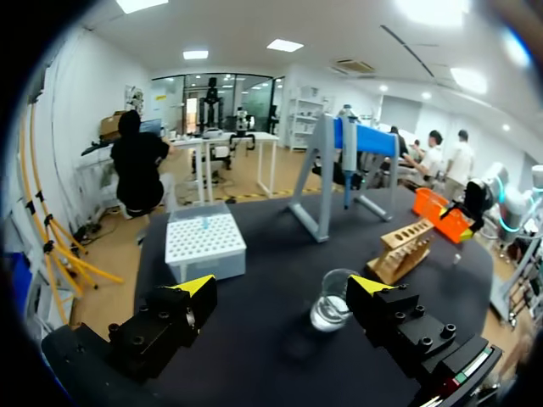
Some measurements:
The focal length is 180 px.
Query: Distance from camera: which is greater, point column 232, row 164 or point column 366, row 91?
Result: Point column 366, row 91.
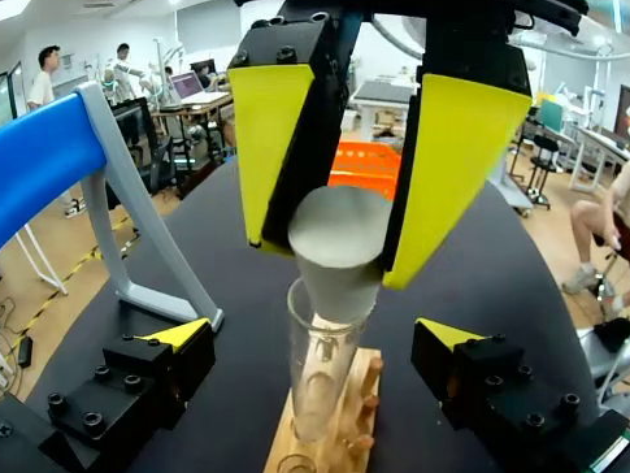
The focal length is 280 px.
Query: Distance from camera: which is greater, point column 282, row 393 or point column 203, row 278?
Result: Point column 203, row 278.
